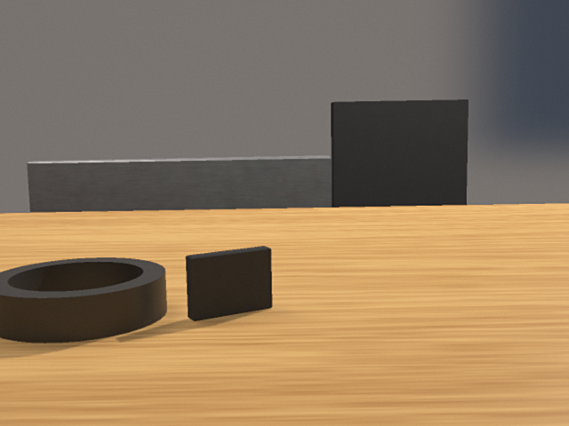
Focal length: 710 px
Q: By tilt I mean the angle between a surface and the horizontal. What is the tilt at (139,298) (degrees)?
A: 90°
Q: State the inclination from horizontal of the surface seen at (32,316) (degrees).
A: 90°
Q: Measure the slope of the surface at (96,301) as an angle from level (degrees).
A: 90°
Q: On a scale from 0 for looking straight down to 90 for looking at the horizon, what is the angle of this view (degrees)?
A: 82°
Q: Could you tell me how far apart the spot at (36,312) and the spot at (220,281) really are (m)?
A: 0.100 m
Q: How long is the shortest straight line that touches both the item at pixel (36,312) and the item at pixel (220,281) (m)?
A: 0.015 m
